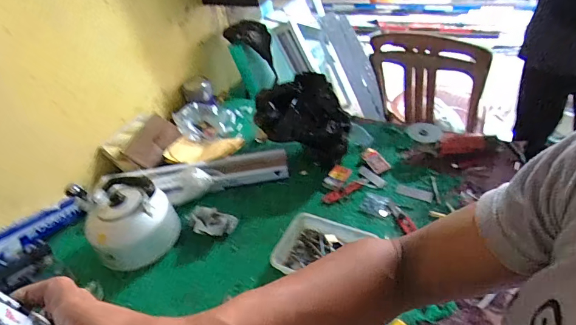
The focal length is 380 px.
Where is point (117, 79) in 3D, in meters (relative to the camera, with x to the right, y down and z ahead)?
(-0.579, -0.282, 1.277)

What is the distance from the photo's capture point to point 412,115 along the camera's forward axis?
1713 mm

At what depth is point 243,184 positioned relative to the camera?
1172 mm

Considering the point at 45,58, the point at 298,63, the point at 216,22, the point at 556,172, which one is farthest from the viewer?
the point at 298,63

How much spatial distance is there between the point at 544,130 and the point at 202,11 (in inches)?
57.16

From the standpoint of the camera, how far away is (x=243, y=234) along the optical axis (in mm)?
1004

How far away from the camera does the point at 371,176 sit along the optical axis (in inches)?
44.25

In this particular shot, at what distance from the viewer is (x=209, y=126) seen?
1402 mm

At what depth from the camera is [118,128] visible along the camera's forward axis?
1.281 metres

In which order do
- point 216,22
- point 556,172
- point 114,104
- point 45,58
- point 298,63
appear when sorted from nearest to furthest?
1. point 556,172
2. point 45,58
3. point 114,104
4. point 216,22
5. point 298,63

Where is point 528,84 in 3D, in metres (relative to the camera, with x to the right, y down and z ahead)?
(0.897, -0.291, 1.402)

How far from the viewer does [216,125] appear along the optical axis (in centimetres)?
141.9

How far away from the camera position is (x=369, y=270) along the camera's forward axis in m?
0.355

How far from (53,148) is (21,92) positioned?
18.2 cm

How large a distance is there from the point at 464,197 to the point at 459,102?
3.143 ft

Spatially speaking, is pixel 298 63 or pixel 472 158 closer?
pixel 472 158

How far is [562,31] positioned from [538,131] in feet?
1.330

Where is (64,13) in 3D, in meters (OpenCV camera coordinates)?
(-0.645, -0.429, 1.085)

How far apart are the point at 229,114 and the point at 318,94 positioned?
454mm

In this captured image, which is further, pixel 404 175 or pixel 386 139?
pixel 386 139

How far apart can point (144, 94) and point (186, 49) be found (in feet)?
0.948

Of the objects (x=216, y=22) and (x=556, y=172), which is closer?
(x=556, y=172)

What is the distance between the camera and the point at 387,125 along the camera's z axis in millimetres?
1265
